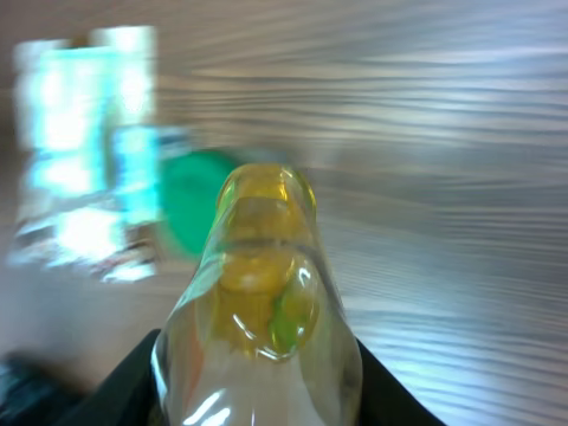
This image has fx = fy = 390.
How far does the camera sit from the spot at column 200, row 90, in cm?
About 30.5 centimetres
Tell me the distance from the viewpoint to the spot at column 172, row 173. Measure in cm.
About 22.8 centimetres
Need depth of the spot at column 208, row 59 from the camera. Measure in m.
About 0.295 metres
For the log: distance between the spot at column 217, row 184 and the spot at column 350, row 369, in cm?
About 15.5 centimetres
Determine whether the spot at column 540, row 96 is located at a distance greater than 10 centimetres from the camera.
Yes
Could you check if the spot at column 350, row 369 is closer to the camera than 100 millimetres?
Yes
